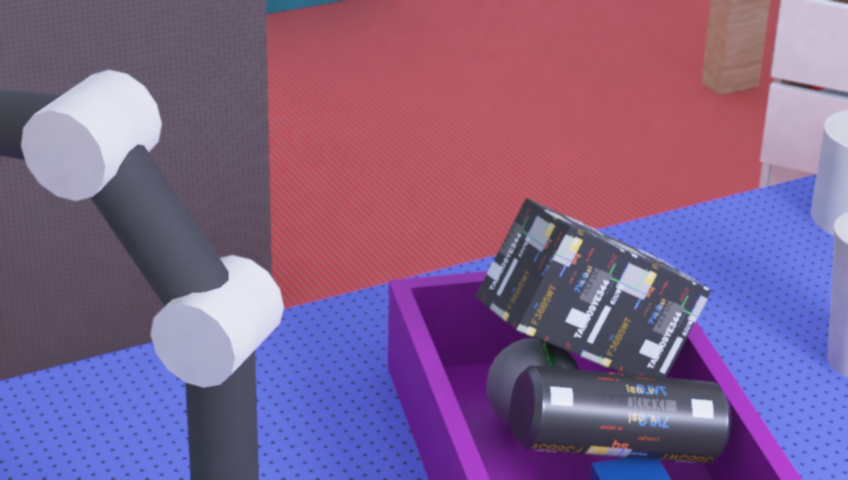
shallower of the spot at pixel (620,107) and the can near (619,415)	can near (619,415)
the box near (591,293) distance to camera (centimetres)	113
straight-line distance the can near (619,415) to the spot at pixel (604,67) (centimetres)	279
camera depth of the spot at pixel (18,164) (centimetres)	255
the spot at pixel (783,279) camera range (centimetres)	140
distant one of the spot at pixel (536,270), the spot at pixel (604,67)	spot at pixel (604,67)
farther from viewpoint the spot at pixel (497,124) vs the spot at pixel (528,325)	spot at pixel (497,124)
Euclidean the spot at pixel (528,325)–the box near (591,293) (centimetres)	5
